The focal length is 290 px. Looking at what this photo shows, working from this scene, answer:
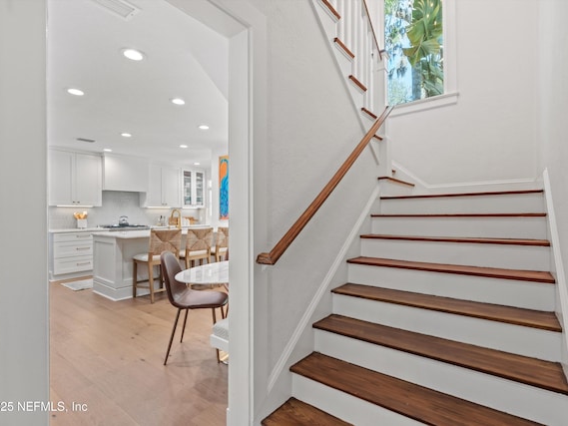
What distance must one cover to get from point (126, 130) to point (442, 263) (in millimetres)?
5040

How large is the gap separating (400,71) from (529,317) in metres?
3.33

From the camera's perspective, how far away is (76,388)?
6.90 ft

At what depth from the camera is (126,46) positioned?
243cm

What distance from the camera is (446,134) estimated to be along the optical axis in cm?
323

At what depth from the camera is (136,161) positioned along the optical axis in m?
7.26

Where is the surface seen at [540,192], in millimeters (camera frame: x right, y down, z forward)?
(1816, -149, 1984)

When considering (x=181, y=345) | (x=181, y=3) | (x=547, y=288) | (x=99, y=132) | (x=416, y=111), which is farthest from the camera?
(x=99, y=132)

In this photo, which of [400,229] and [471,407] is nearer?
[471,407]

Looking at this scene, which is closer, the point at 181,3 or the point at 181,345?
the point at 181,3

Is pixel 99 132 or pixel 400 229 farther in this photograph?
pixel 99 132

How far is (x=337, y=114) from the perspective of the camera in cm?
207

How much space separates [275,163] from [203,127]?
360cm

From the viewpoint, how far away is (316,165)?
186 cm

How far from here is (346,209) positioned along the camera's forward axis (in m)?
2.17

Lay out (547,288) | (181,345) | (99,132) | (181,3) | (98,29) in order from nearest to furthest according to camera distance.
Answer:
(181,3)
(547,288)
(98,29)
(181,345)
(99,132)

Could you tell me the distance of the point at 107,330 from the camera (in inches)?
122

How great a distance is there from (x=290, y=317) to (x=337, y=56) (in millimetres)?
1774

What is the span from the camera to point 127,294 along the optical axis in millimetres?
4253

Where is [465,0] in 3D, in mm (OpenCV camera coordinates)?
(2002, -2336, 3121)

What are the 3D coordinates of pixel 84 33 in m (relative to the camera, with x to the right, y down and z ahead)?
(-1.49, -1.34, 2.25)

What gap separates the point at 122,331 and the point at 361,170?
2862mm

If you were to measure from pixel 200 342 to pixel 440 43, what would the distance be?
4.21m
